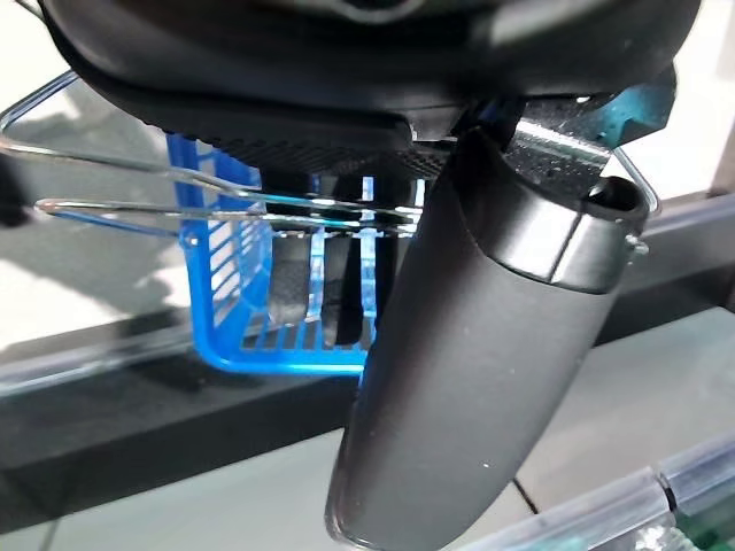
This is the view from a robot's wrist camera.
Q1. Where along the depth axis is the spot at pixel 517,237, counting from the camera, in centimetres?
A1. 5.8 centimetres

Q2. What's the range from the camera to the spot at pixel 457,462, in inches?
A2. 3.1 inches

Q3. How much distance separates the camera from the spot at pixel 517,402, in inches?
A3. 2.8 inches

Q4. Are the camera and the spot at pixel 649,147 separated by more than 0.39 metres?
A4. Yes

